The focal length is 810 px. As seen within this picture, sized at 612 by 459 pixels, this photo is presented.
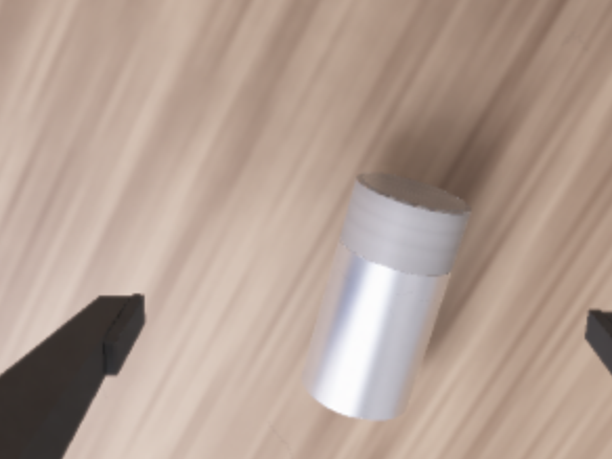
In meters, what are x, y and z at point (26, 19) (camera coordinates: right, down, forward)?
(-0.062, -0.047, 0.183)

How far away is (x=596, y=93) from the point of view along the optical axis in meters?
0.18

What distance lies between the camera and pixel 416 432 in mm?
208

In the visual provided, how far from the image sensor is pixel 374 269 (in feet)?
0.56

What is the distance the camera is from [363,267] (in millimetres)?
171

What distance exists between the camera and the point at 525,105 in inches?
7.20

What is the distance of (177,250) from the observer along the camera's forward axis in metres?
0.20

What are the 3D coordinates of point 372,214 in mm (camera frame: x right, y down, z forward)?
(14, -3, 168)

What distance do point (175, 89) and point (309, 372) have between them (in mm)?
71

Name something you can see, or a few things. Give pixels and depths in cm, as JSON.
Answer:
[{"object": "battery", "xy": [382, 294], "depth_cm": 17.0}]

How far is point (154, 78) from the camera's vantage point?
0.607 ft

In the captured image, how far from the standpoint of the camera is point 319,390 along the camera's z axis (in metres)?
0.18
